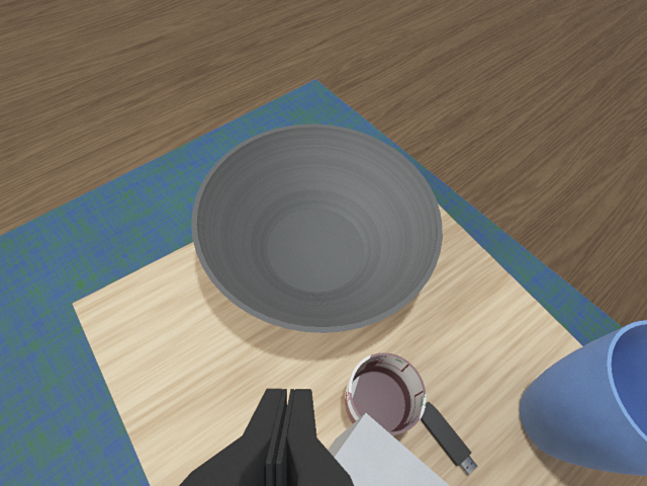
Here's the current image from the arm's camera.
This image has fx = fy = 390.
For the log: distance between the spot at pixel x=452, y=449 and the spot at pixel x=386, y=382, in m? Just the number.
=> 0.051
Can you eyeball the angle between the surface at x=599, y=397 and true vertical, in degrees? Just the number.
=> 0
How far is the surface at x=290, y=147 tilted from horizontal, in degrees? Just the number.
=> 54
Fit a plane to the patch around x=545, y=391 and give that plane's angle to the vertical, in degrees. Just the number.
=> 5
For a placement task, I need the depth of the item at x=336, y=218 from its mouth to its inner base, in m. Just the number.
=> 0.046
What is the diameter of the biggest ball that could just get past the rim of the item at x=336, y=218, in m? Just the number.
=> 0.152
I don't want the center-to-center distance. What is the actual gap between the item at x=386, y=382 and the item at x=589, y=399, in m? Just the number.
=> 0.063
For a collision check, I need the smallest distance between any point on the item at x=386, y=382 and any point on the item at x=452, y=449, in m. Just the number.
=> 0.006
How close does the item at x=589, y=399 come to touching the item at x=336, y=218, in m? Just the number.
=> 0.080
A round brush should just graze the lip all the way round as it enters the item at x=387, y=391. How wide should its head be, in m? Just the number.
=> 0.039
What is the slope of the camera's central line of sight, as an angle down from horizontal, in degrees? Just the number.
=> 59
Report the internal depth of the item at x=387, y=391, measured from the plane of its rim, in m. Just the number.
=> 0.033
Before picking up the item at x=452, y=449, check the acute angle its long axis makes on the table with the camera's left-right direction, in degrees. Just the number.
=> 54
